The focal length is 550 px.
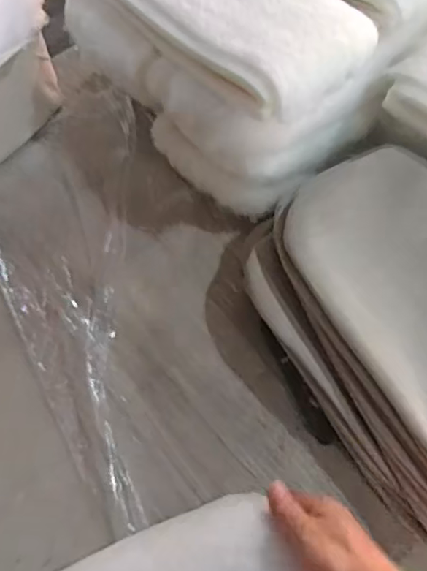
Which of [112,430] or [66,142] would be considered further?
[66,142]

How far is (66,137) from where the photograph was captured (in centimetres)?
85.6

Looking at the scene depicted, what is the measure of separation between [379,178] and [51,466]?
509mm

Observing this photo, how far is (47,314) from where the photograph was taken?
73.4 cm

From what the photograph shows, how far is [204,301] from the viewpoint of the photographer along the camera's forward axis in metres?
0.727

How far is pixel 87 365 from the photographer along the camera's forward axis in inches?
26.66

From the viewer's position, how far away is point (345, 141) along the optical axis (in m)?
0.744

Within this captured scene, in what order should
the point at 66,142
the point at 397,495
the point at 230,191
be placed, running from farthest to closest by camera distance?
the point at 66,142
the point at 230,191
the point at 397,495

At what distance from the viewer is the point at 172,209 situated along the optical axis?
0.781 metres

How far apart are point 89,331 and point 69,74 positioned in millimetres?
492

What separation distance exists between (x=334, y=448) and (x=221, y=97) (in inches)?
16.62

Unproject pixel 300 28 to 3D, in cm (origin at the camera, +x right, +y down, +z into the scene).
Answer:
(10.1, -29.6, 61.8)

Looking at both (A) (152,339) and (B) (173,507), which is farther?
(A) (152,339)

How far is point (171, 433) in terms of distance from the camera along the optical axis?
0.648 metres

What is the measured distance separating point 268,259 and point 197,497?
28.0cm

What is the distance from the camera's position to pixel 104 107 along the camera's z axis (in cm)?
88.5

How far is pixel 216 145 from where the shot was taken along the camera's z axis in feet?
2.229

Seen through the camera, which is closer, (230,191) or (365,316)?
(365,316)

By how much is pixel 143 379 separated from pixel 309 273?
0.238 m

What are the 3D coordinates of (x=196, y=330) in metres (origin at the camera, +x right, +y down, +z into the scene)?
(-0.021, 0.056, 0.709)

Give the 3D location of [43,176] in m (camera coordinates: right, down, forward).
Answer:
(-0.256, -0.164, 0.817)

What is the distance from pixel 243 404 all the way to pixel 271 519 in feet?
0.490

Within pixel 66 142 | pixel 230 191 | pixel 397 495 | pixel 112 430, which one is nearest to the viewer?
pixel 397 495
